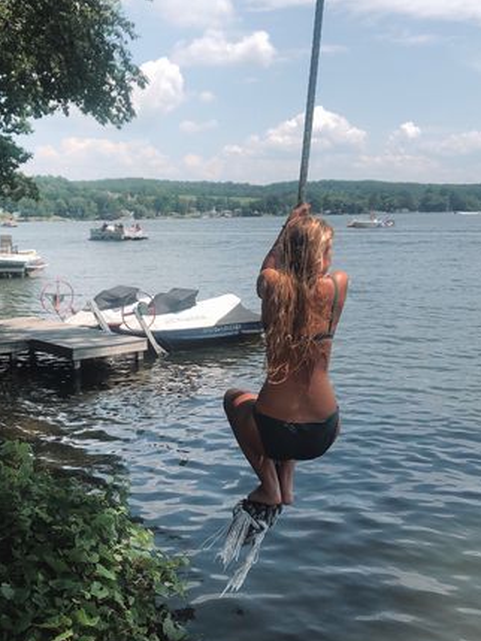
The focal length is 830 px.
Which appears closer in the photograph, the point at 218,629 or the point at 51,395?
the point at 218,629

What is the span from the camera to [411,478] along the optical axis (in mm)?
11902

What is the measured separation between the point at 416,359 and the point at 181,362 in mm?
6194

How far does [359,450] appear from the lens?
13450mm

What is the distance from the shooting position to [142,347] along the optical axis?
20.5 meters

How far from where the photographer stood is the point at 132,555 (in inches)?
252

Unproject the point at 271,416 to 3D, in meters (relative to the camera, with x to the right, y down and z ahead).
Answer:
(0.17, 0.55, 4.86)

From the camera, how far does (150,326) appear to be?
953 inches

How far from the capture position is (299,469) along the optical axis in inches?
489

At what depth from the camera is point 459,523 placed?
10.2 meters

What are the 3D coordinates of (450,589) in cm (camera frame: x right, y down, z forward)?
(203, 260, 840)

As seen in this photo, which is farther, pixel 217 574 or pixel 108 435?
pixel 108 435

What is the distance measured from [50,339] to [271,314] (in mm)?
16208

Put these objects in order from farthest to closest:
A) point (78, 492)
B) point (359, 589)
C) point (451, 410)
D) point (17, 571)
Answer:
point (451, 410) > point (359, 589) > point (78, 492) > point (17, 571)

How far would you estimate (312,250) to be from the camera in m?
4.61

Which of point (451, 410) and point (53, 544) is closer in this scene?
point (53, 544)

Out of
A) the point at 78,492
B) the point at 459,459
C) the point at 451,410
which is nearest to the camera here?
the point at 78,492

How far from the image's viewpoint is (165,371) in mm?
20878

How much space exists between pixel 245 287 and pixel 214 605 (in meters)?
38.4

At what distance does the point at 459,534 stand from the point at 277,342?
6085 mm

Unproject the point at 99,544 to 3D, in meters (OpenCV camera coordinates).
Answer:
(-1.00, 1.58, 5.98)

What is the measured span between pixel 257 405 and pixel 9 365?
55.3 feet

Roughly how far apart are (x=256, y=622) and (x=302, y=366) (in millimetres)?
3615
